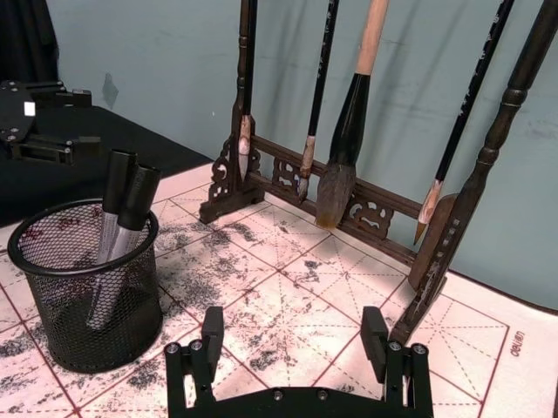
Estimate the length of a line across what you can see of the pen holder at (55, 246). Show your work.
Real size ≈ 12.8 cm
Opposite edges: (68, 203), (134, 359)
Size in pixels = √((134 − 68)² + (359 − 203)²) = 169 px
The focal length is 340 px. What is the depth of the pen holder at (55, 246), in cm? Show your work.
Distance = focal length × real size ÷ size in pixels = 340 × 12.8 ÷ 169 = 25.8 cm
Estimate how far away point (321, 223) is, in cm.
32.9
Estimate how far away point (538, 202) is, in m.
0.320
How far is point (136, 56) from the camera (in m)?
0.622
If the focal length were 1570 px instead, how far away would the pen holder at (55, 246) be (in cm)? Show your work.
Distance = focal length × real size ÷ size in pixels = 1570 × 12.8 ÷ 169 = 118.9 cm
